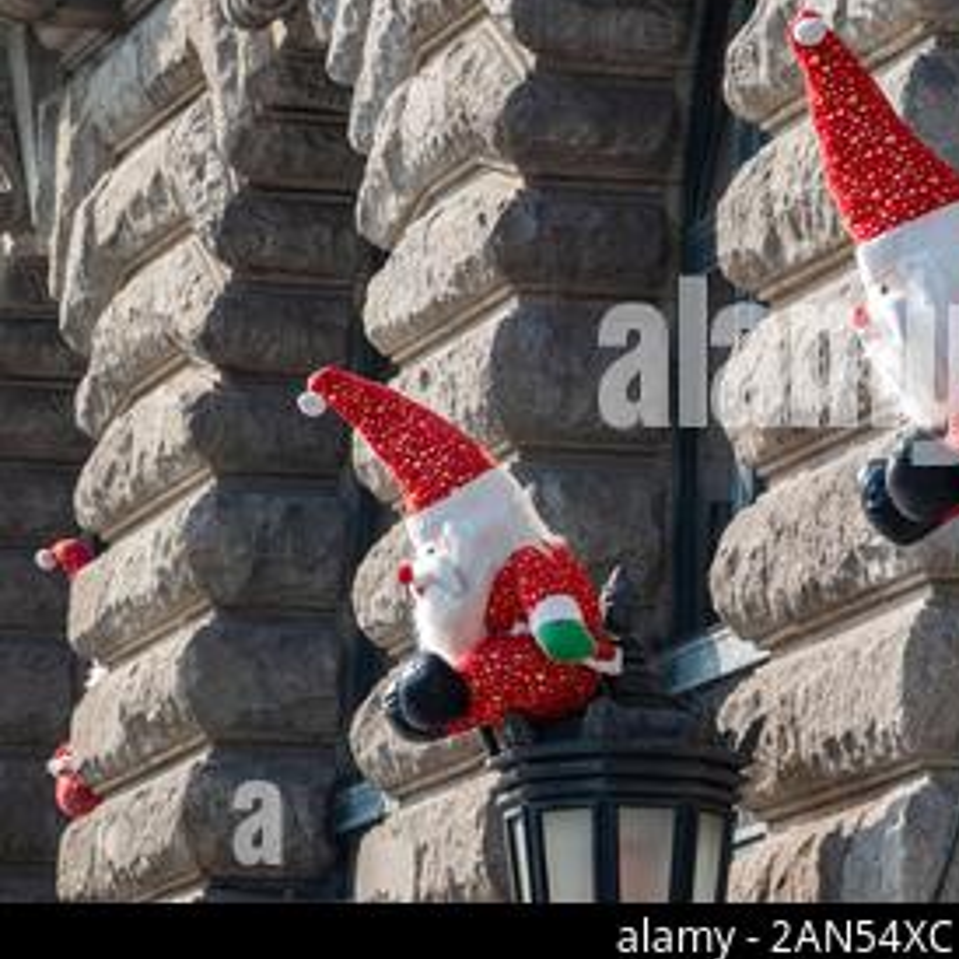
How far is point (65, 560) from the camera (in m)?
18.797
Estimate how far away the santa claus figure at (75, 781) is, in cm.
1917.2
